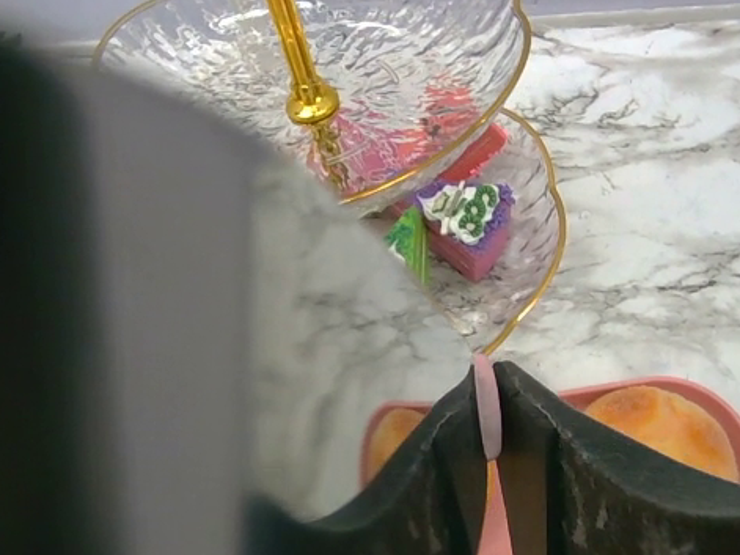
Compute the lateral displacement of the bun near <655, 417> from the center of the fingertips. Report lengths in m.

right: 0.119 m

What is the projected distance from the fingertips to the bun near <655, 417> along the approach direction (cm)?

about 4.5 cm

